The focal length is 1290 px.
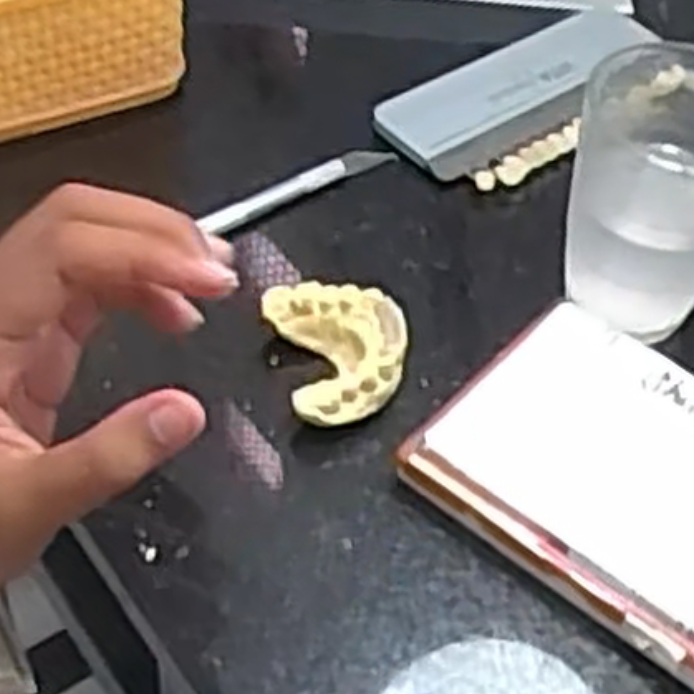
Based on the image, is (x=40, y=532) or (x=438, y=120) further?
(x=438, y=120)

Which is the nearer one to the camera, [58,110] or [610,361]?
[610,361]

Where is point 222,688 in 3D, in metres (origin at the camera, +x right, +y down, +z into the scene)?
(-0.035, 0.096, 0.370)

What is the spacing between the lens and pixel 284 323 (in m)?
0.445

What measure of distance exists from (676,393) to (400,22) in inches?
10.42

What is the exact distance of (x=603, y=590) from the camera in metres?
0.379

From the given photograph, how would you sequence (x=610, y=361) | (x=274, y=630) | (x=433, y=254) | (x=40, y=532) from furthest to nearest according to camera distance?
(x=433, y=254)
(x=610, y=361)
(x=274, y=630)
(x=40, y=532)

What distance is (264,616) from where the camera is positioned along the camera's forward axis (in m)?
0.384

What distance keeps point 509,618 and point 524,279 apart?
0.480 feet

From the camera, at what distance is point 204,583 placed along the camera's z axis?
39.2 centimetres

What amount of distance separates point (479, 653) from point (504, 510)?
1.73 inches

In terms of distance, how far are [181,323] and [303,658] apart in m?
0.104

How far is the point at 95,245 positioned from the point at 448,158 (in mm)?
221

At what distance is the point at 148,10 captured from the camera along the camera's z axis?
19.67 inches

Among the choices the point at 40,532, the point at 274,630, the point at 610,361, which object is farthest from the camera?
the point at 610,361

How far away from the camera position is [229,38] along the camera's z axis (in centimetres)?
61.0

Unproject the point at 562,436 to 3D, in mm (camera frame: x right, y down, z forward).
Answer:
(70, 29, 415)

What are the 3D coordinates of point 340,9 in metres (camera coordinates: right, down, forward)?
(-0.003, -0.159, 0.606)

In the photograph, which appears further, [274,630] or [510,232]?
[510,232]

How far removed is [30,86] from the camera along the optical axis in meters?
0.499

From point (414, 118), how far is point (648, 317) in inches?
5.61

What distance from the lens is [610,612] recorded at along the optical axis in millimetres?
378

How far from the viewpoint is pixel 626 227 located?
42.0 centimetres
